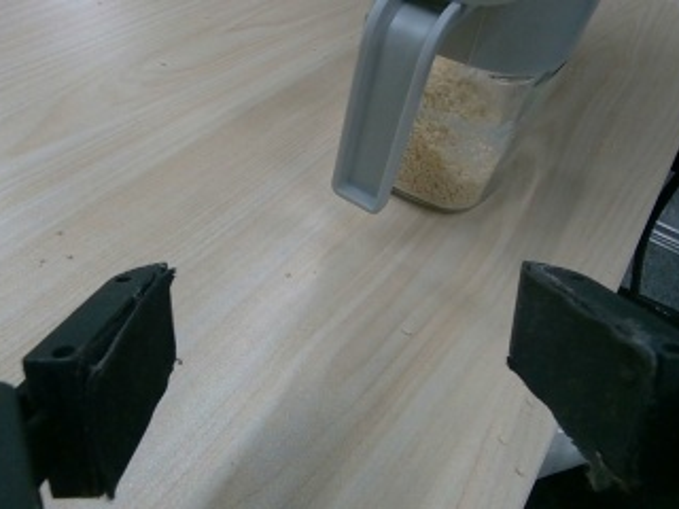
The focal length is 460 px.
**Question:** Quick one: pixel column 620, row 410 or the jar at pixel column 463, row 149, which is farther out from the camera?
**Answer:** Probably the jar at pixel column 463, row 149.

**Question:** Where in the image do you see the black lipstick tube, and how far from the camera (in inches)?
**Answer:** I don't see a black lipstick tube.

